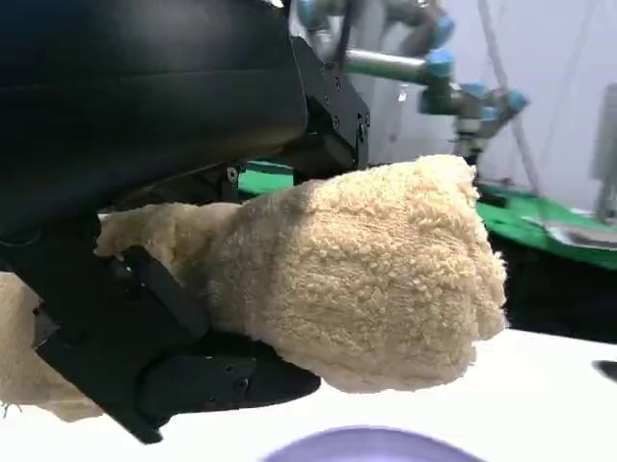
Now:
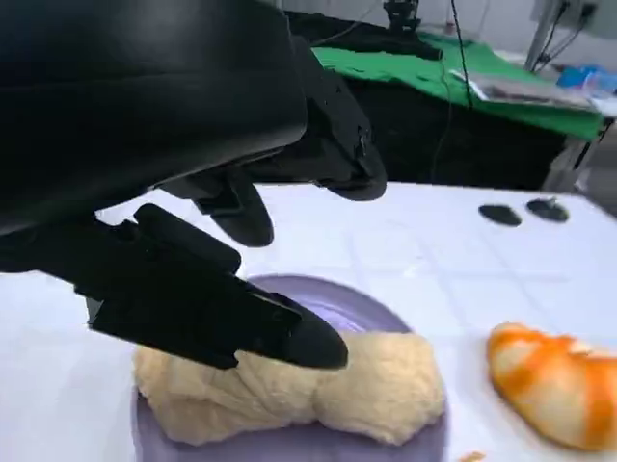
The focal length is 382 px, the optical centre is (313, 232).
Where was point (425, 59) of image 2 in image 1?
[492, 206]
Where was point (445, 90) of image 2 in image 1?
[522, 234]
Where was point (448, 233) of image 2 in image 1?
[564, 391]
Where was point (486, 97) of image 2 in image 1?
[571, 242]
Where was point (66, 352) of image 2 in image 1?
out of view
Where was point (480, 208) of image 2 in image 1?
[599, 363]
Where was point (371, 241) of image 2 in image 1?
[469, 392]
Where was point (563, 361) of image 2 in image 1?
out of view
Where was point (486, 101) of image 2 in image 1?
[571, 246]
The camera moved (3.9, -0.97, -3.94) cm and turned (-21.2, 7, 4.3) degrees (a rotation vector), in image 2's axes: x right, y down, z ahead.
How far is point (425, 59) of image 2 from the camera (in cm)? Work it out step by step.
Same point in image 1: (492, 206)
Lens distortion: small
Corrected for the turn = (492, 206) rotated by (21.2, -7, -4.3) degrees = (445, 45)
Parallax in x = 445 − 425 = 20 px
Pixels from centre = 445 − 313 = 132 px
Depth = (focal length × move right − pixels from centre × move ahead) ÷ parallax = (382 × 3.9 − 132 × (-3.94)) ÷ 20 = (1489.8 − (-520.08)) ÷ 20 = 2009.88 ÷ 20 = 100.5 cm
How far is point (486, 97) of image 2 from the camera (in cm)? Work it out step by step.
Same point in image 1: (571, 242)
Lens distortion: small
Corrected for the turn = (571, 242) rotated by (21.2, -7, -4.3) degrees = (517, 82)
Parallax in x = 517 − 486 = 31 px
Pixels from centre = 517 − 313 = 204 px
Depth = (focal length × move right − pixels from centre × move ahead) ÷ parallax = (382 × 3.9 − 204 × (-3.94)) ÷ 31 = (1489.8 − (-803.76)) ÷ 31 = 2293.56 ÷ 31 = 74.0 cm
